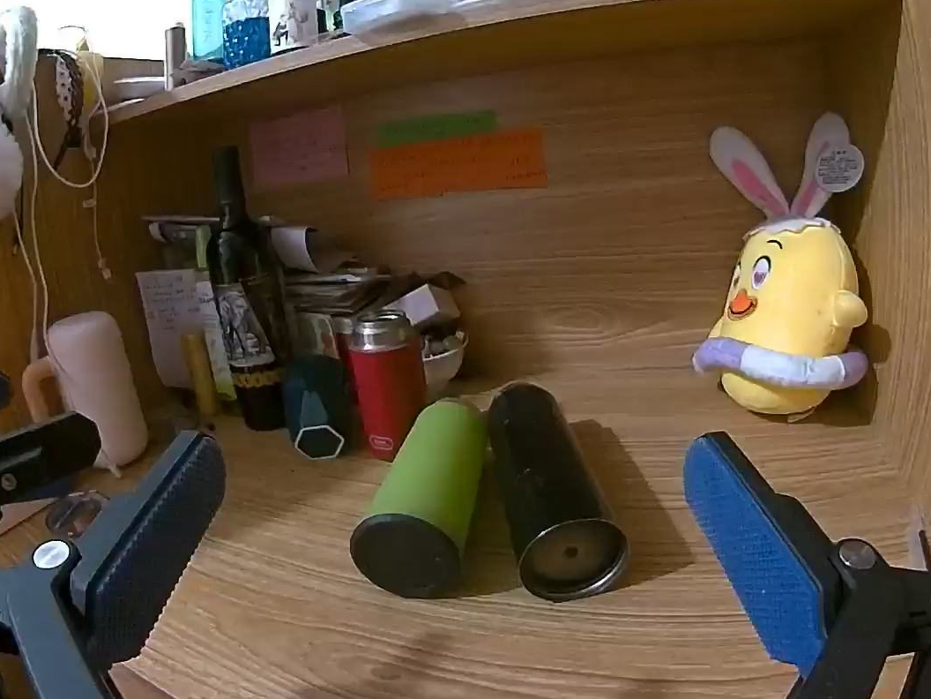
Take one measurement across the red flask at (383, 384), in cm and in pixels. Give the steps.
Real size ≈ 6.1 cm
Edges: (354, 389), (425, 378)
Apparent size = √((425 - 354)² + (389 - 378)²) = 72 px
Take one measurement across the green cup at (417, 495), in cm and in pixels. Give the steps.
Real size ≈ 6.1 cm
Edges: (379, 487), (475, 509)
Apparent size = √((475 - 379)² + (509 - 487)²) = 98 px
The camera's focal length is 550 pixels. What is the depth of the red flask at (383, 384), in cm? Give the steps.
Distance = focal length · real size / apparent size = 550 · 6.1 / 72 = 46.6 cm
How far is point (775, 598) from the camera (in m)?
0.066
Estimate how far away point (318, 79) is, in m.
0.479
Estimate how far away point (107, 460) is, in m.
0.441
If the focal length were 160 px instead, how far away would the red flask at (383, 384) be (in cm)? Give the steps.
Distance = focal length · real size / apparent size = 160 · 6.1 / 72 = 13.6 cm
